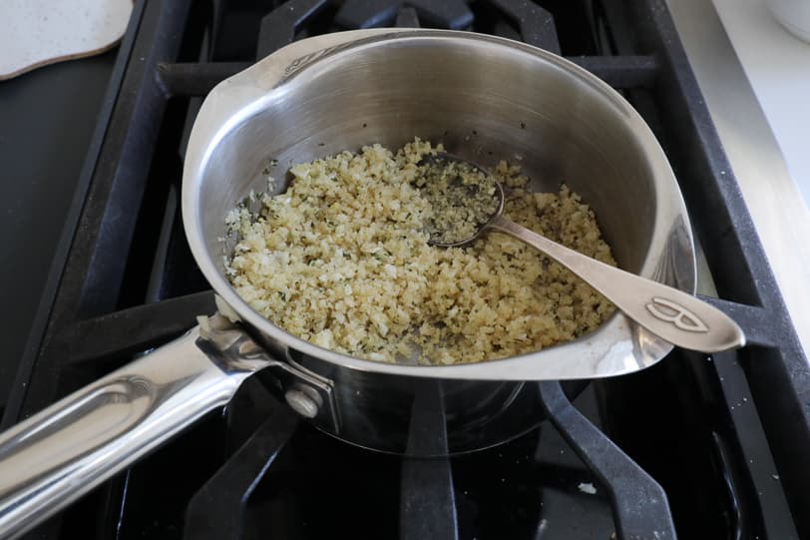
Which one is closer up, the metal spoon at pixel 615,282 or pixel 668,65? The metal spoon at pixel 615,282
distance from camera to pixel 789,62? 22.3 inches
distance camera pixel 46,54 22.3 inches
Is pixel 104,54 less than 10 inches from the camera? Nope
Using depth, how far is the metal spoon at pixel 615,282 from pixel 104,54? 13.7 inches
